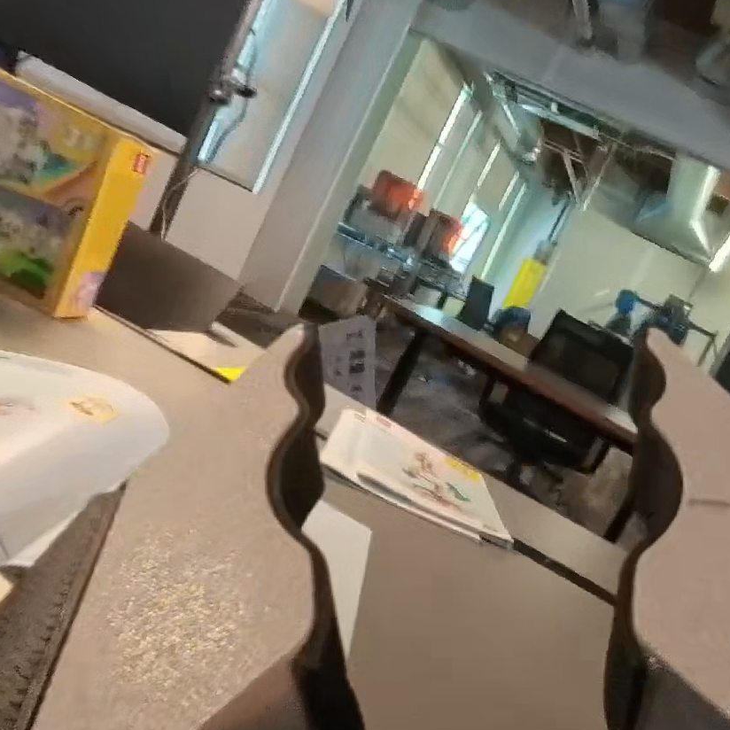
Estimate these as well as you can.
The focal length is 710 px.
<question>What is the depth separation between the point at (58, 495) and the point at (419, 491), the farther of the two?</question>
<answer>21.7 cm.</answer>
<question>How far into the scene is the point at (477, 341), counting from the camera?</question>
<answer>271.9 cm.</answer>
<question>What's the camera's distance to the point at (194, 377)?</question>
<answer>58.3 cm.</answer>
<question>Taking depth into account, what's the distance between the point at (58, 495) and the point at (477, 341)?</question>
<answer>248.0 cm.</answer>
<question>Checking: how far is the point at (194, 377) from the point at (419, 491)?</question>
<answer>19.7 cm.</answer>
